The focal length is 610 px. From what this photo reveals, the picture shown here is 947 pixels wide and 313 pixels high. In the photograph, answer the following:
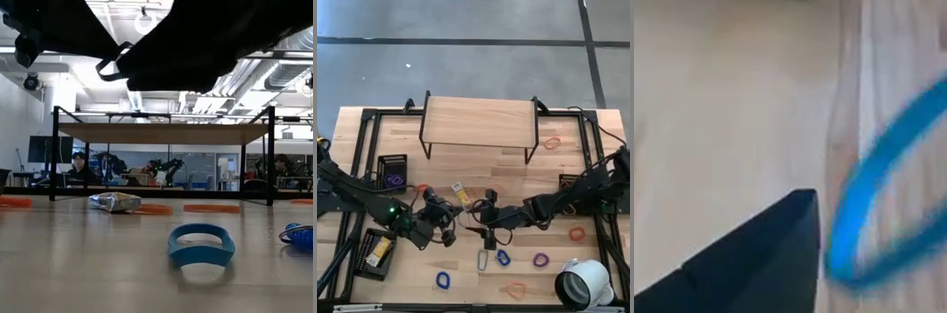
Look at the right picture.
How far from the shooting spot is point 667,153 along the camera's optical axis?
0.985 ft

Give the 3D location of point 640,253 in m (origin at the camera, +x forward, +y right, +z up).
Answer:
(0.266, -0.058, -0.038)

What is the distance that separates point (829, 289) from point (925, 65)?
0.141 meters

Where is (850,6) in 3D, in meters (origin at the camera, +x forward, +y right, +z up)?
(0.363, 0.036, 0.090)

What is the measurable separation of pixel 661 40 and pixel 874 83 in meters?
0.124

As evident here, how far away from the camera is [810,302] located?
100mm

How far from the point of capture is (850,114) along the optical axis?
1.003ft

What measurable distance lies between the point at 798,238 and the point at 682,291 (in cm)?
2.3

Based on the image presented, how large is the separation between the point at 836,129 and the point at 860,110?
0.018 m

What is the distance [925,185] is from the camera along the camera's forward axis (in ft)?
0.893

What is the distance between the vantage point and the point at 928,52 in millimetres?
331

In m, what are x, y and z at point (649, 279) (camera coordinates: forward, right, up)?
(0.258, -0.053, -0.048)

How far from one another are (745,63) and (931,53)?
101mm

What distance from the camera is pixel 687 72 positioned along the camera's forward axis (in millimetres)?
336

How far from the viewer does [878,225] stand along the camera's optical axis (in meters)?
0.261

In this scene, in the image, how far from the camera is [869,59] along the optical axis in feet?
1.086

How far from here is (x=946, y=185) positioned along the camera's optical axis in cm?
27.1
